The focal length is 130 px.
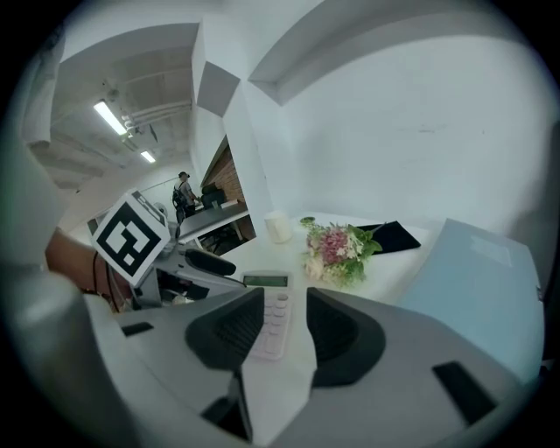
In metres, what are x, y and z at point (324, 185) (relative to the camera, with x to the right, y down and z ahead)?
(0.191, -0.168, 0.596)

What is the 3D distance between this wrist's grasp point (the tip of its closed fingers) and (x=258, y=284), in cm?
15.9

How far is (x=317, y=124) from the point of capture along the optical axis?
1.589 feet

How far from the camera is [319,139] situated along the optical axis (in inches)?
20.05

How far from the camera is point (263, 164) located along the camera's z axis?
1.911 feet

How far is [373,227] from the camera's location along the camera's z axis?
381mm

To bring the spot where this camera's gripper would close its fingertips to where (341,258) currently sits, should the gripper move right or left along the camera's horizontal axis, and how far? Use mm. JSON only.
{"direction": "right", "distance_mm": 115}

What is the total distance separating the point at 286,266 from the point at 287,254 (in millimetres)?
56

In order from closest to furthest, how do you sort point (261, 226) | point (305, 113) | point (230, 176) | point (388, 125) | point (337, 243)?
point (337, 243)
point (388, 125)
point (305, 113)
point (261, 226)
point (230, 176)

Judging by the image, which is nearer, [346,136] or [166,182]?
[346,136]

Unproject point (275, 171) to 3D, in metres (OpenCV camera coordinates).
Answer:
(-0.042, -0.243, 0.623)

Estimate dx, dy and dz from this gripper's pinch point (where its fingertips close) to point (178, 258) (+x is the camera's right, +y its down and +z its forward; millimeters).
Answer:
(-119, -8, 23)

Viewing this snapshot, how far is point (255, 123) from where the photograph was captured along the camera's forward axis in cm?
52.1

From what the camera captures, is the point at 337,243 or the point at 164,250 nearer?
the point at 164,250

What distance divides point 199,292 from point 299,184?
0.680 metres

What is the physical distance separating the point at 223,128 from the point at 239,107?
1.764ft

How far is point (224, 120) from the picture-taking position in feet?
2.408

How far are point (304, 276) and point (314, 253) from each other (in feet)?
0.198

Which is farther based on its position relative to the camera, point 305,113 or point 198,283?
point 305,113

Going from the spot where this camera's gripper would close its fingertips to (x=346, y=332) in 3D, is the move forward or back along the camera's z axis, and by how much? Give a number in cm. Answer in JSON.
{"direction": "back", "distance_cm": 5.5}

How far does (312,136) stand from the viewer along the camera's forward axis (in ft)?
1.733

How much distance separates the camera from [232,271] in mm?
233

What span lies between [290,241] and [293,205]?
0.317 meters

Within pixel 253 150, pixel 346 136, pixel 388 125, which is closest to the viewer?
pixel 388 125

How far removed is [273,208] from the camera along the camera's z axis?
2.159 ft

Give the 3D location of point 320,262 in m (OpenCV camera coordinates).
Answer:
(0.070, 0.077, 0.239)

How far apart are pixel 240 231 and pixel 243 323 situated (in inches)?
99.34
